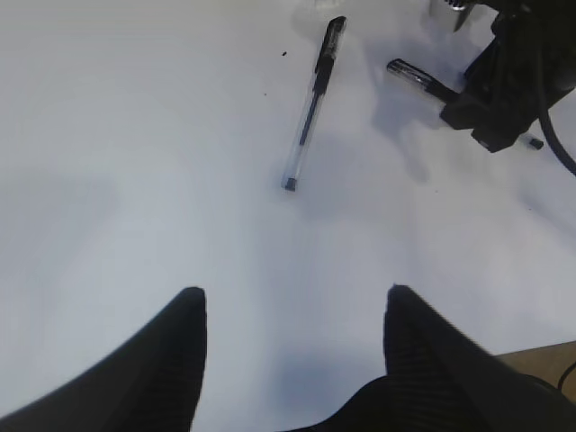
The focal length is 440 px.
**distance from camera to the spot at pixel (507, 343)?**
approx. 35.7 cm

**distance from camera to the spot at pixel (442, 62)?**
approx. 38.1 cm

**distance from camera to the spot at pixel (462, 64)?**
approx. 38.4 cm

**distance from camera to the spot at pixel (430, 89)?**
approx. 37.2 cm

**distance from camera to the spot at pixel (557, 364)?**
approx. 36.6 cm

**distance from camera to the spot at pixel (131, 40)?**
approx. 33.7 cm

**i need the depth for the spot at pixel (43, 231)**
approx. 30.9 cm

